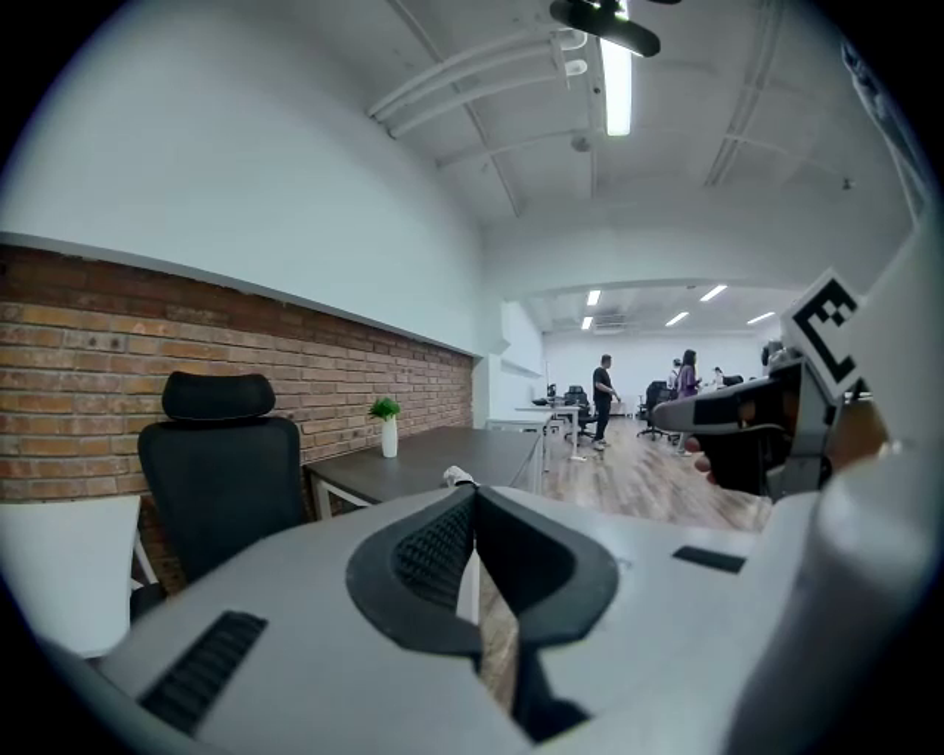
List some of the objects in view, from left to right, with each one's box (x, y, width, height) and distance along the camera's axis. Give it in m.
- green plant: [369, 397, 32, 23]; 0.963 m
- white vase: [382, 417, 16, 42]; 1.004 m
- white table: [485, 410, 68, 84]; 2.178 m
- black office chair: [565, 385, 32, 57]; 3.997 m
- black office chair: [637, 380, 36, 61]; 3.803 m

